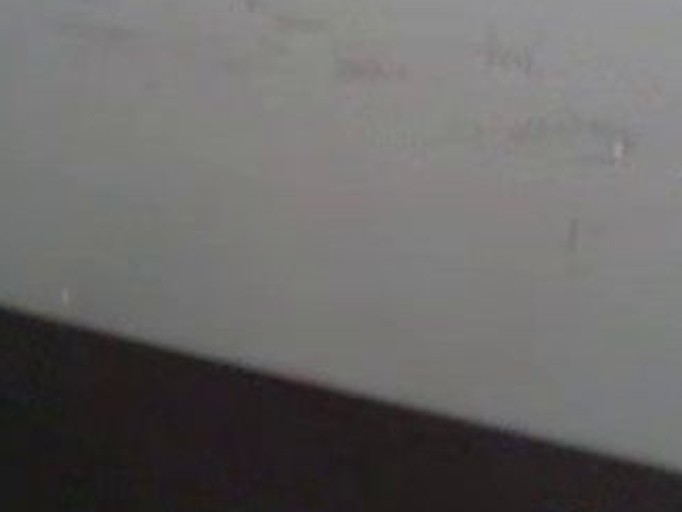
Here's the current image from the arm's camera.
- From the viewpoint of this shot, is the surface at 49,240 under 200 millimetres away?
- No.
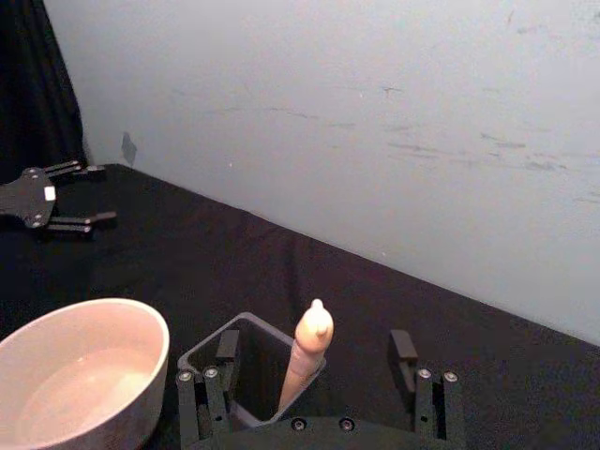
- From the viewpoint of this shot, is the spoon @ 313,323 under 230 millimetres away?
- Yes.
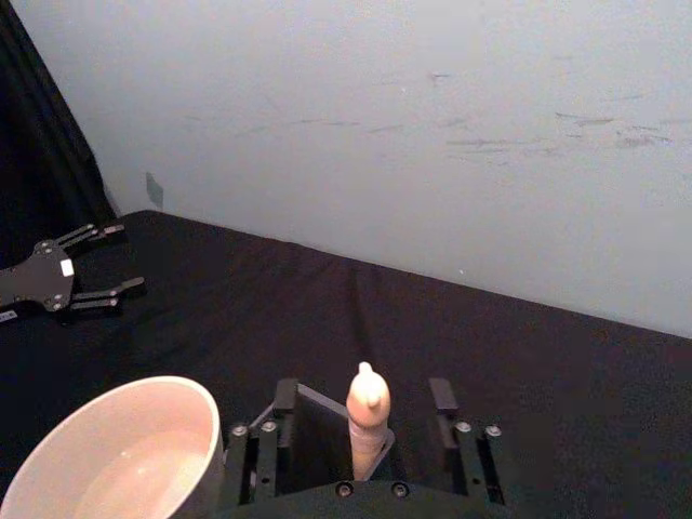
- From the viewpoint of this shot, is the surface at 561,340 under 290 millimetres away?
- No.
